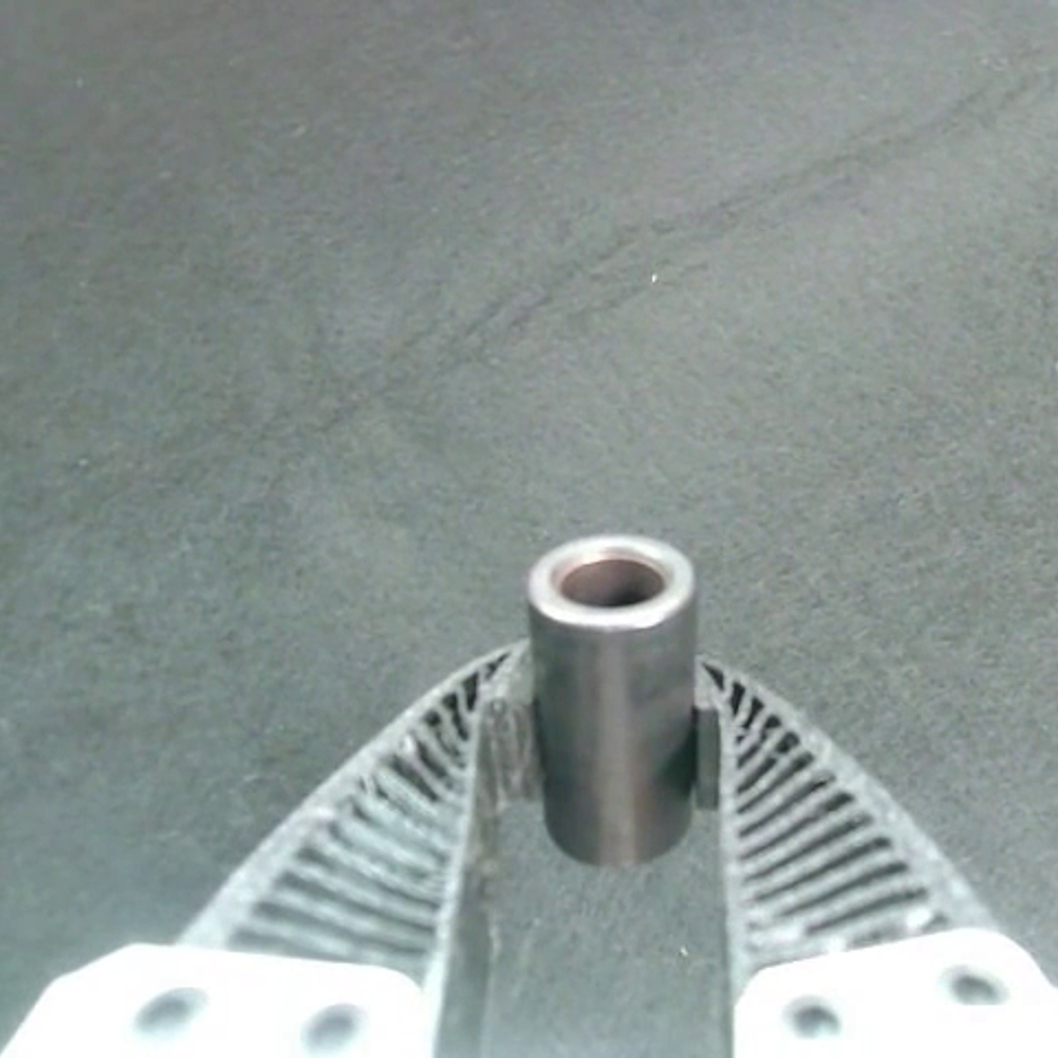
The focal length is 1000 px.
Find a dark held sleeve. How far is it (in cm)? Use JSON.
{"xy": [613, 706], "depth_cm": 10.9}
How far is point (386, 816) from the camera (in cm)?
9.5
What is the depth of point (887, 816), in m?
0.10
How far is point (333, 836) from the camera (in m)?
0.09
